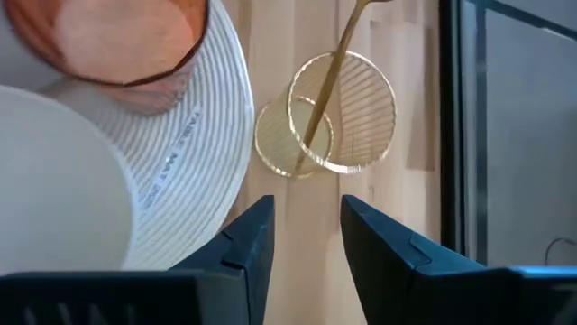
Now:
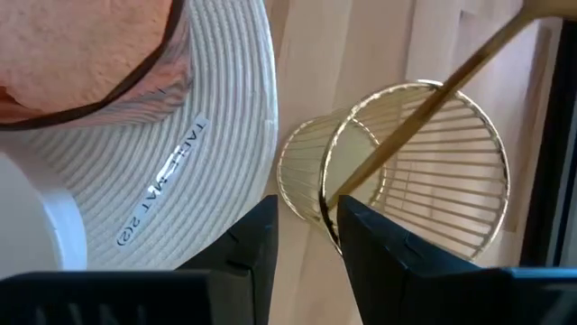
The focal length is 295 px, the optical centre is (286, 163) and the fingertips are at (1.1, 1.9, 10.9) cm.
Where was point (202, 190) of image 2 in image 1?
[204, 159]
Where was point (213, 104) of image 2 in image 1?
[205, 96]
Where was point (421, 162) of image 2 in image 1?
[359, 123]
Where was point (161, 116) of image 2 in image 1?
[168, 108]
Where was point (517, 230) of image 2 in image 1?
[434, 170]
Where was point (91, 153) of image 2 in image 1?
[118, 138]
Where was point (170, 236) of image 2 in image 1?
[184, 197]
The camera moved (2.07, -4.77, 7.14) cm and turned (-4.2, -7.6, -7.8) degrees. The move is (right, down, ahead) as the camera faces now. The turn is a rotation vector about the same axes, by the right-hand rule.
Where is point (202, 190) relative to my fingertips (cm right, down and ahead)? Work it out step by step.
Match in image 1: (204, 159)
Lens distortion: small
With the camera's turn undone = (204, 159) rotated by (4.2, 7.6, 7.8) degrees = (247, 130)
Parallax in y = 130 - 190 = -60 px
Pixels from centre = 130 - 163 = -33 px
Depth = (focal length × move down - pixels from centre × move ahead) / parallax = (295 × (-4.77) - (-33) × 7.14) / (-60) = (-1407.15 - (-235.62)) / (-60) = -1171.53 / (-60) = 19.5 cm
Right of the camera = (x - centre x) × depth / focal length = (202 - 286) × 19.5 / 295 = -5.6 cm
Down from the camera = (y - centre y) × depth / focal length = (190 - 163) × 19.5 / 295 = 1.8 cm
Offset = (right, down, depth) - fingertips = (-5.6, 1.8, 19.5) - (1.1, 1.9, 10.9) = (-6.7, -0.1, 8.6) cm
Between the fingers? no
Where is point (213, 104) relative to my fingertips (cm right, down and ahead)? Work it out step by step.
Match in image 1: (205, 96)
Lens distortion: small
With the camera's turn undone = (205, 96) rotated by (4.2, 7.6, 7.8) degrees = (256, 67)
Parallax in x = 256 - 213 = 43 px
Pixels from centre = 256 - 286 = -30 px
Depth = (focal length × move right - pixels from centre × move ahead) / parallax = (295 × 2.07 - (-30) × 7.14) / 43 = (610.65 - (-214.2)) / 43 = 824.85 / 43 = 19.2 cm
Right of the camera = (x - centre x) × depth / focal length = (213 - 286) × 19.2 / 295 = -4.8 cm
Down from the camera = (y - centre y) × depth / focal length = (104 - 163) × 19.2 / 295 = -3.8 cm
Offset = (right, down, depth) - fingertips = (-4.8, -3.8, 19.2) - (1.1, 1.9, 10.9) = (-5.9, -5.7, 8.3) cm
Between the fingers? no
